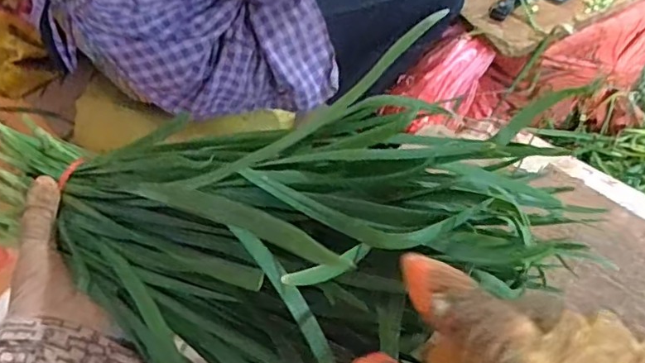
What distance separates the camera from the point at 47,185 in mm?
421

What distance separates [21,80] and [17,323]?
1.120 meters

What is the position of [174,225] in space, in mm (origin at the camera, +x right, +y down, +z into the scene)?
(-88, 27, 349)

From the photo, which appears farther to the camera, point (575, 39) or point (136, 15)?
point (575, 39)

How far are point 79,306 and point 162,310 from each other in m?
0.058

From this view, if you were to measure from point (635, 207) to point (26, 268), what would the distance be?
66.8 centimetres

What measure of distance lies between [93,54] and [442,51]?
1.741ft

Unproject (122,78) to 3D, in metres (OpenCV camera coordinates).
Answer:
(-0.286, -0.144, 0.861)

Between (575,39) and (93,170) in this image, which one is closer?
(93,170)

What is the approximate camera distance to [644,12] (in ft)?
3.229

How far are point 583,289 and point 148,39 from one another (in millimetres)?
633

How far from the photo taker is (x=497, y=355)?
16.9 cm

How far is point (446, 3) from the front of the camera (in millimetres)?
898

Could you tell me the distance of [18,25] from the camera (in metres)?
1.305

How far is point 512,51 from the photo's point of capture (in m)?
0.908

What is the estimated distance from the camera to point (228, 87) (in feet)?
2.770

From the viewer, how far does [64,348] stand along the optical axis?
0.356 m

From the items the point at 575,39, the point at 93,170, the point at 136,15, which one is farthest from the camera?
the point at 575,39

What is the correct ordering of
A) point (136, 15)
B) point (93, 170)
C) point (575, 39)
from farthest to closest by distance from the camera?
point (575, 39) > point (136, 15) > point (93, 170)

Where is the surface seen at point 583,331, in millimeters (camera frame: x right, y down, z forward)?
(86, 50, 181)

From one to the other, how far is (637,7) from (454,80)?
0.349m

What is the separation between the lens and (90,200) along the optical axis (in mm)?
405
